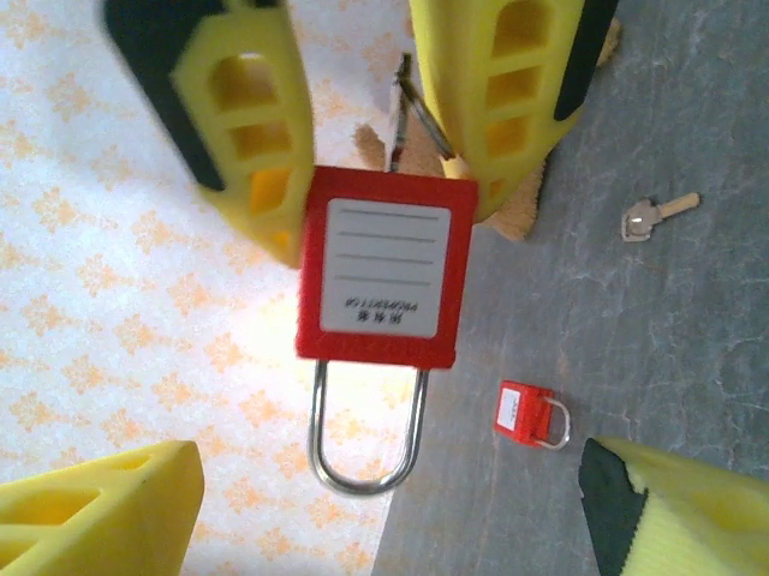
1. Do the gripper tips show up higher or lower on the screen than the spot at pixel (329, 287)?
lower
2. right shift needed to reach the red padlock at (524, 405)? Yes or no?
yes
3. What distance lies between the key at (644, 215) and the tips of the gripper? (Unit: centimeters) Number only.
23.3
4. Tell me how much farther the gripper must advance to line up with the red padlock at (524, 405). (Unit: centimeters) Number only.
18.2
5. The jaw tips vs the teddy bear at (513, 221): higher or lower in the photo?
lower
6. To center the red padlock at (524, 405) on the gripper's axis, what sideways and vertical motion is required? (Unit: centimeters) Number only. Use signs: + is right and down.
+9.4, +13.5
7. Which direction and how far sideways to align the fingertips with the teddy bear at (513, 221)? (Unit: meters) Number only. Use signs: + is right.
+0.110
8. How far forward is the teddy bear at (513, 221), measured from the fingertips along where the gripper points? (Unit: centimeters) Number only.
32.4
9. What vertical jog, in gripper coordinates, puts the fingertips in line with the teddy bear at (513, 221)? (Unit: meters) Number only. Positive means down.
+0.053
